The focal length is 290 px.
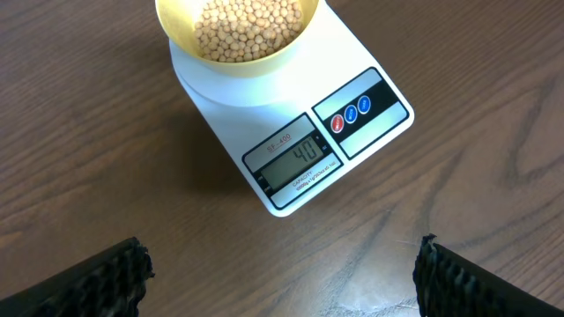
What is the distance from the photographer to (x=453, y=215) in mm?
242

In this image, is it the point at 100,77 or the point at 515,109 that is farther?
the point at 100,77

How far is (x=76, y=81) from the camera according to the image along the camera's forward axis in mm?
285

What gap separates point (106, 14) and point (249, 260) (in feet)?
0.96

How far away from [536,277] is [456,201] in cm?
8.3

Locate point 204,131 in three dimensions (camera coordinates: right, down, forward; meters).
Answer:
(-0.075, -0.026, 0.268)

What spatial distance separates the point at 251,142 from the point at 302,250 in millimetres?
101

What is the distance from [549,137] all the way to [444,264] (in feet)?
0.84

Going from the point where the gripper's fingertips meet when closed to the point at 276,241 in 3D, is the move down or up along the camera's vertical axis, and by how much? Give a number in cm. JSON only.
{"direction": "down", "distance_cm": 3.7}

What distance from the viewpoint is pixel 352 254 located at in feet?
0.79

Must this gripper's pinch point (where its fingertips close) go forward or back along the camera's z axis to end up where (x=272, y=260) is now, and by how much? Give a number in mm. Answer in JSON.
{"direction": "forward", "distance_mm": 147}

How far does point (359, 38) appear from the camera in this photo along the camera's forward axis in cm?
27.9

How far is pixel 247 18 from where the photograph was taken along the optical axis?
22.8cm

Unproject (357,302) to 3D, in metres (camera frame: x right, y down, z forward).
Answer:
(0.059, 0.117, 0.232)

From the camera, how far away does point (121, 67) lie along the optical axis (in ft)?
0.94

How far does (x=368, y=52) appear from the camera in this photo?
0.26 m

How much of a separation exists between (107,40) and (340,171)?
0.27 m

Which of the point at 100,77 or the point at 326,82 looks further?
the point at 100,77

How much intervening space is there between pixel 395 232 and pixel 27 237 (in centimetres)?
32.6

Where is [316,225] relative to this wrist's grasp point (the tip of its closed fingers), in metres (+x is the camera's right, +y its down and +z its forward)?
(0.029, 0.024, 0.151)

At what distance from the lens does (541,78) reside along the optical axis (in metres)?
0.26

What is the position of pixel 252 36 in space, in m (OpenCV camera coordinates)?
(-0.025, -0.096, 0.224)

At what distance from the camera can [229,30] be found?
226 millimetres

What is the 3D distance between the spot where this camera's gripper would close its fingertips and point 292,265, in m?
0.16

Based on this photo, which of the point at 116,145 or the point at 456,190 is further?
the point at 116,145
